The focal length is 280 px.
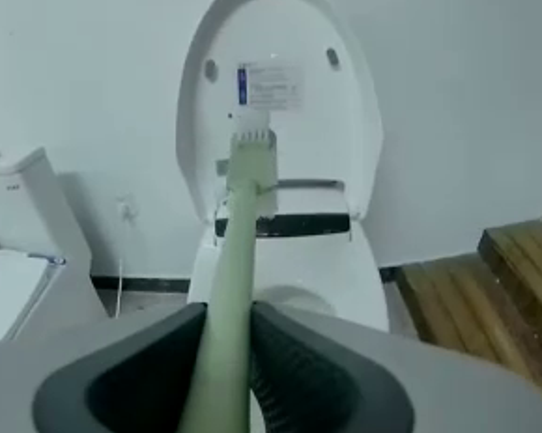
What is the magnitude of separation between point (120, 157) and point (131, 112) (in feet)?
0.48

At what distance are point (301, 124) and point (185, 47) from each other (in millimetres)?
324

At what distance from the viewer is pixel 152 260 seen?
0.97m

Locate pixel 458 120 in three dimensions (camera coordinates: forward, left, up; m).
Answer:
(0.684, -0.523, 0.243)

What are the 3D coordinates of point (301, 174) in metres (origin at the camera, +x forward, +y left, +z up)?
(0.645, -0.072, 0.095)

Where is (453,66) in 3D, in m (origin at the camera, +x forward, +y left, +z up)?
(0.596, -0.474, 0.357)

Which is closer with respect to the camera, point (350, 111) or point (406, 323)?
point (350, 111)

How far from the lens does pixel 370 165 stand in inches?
22.70

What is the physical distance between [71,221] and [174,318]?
0.86 m

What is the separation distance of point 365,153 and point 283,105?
0.20m

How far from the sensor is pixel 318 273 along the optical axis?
59.3 centimetres

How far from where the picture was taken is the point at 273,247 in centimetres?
61.4

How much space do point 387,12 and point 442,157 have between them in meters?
0.43

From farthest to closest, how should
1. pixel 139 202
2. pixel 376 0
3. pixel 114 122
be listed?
pixel 139 202, pixel 114 122, pixel 376 0

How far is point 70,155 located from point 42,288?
398 mm

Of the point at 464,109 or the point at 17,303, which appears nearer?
the point at 17,303

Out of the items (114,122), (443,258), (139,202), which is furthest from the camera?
(443,258)

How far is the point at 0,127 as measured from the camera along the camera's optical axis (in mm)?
635

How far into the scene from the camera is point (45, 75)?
56.1cm

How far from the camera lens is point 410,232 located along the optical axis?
0.92 meters

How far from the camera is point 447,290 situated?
94.5 centimetres

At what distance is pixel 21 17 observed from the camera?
0.46m

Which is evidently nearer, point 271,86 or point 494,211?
point 271,86
